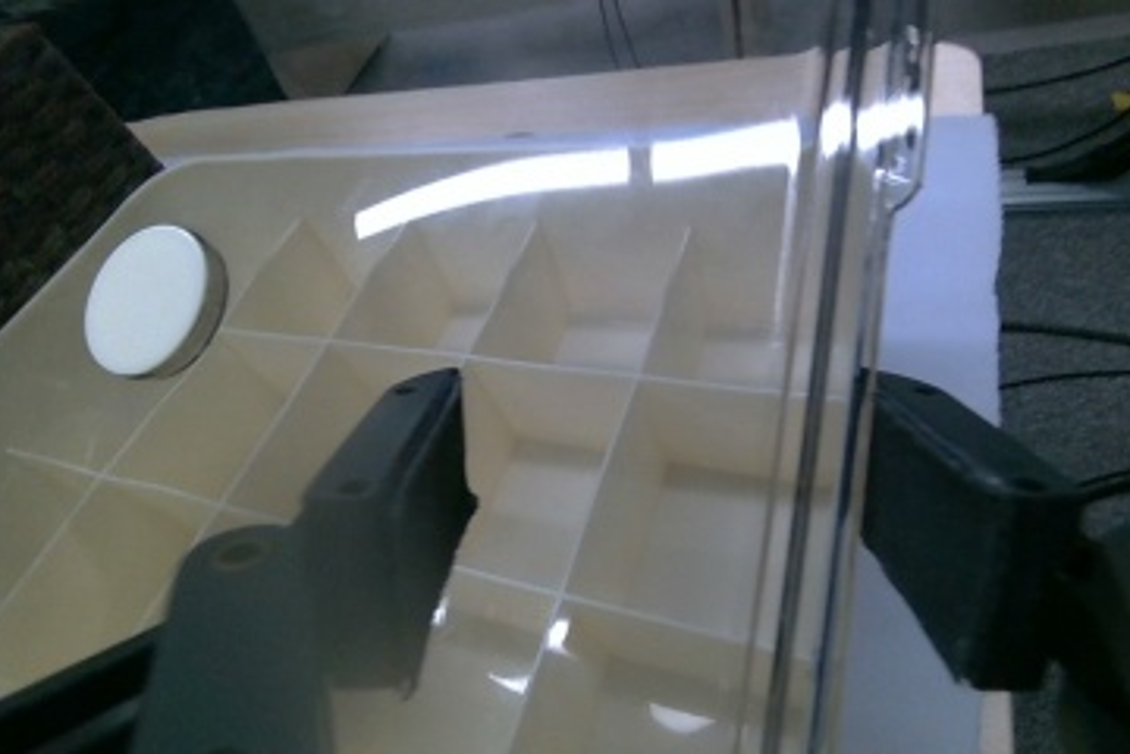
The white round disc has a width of 51 mm.
